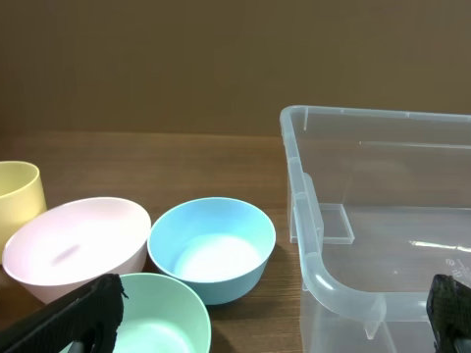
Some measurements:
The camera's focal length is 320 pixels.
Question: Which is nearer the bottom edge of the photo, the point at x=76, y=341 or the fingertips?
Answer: the point at x=76, y=341

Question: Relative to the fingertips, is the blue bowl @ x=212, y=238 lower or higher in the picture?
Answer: higher

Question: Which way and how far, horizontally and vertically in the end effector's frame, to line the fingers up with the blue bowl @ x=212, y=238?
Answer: left: 73 millimetres; down: 147 millimetres

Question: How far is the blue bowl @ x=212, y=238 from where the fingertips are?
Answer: about 275 millimetres

